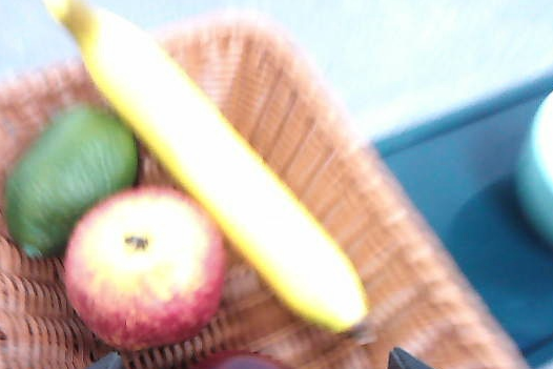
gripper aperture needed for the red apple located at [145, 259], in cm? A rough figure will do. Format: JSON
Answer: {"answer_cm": 7}
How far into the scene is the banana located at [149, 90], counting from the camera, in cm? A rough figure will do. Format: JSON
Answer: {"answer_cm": 23}
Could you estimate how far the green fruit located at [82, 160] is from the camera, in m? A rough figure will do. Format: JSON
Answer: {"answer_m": 0.23}
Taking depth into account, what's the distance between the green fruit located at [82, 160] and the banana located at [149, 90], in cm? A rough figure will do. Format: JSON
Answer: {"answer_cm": 5}
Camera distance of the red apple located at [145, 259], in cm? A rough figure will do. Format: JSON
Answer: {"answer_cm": 19}
